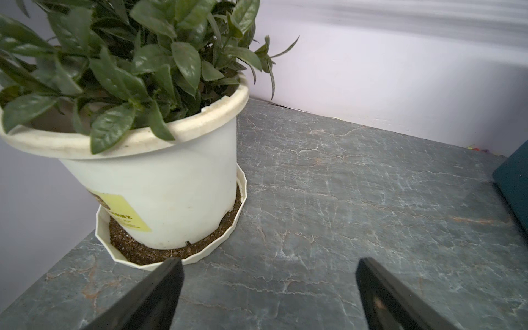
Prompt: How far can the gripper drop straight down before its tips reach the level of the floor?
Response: 0.100m.

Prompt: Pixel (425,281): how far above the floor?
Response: 0.000m.

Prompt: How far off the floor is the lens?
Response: 0.201m.

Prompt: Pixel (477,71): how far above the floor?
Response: 0.120m.

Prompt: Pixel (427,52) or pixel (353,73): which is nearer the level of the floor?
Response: Pixel (353,73).

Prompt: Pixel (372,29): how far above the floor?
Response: 0.158m.

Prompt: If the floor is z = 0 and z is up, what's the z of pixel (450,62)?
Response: 0.126m.

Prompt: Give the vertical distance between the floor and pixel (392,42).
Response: 0.144m.

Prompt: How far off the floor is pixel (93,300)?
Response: 0.000m.

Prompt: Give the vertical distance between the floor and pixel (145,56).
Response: 0.171m.

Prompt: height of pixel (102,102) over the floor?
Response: 0.152m.

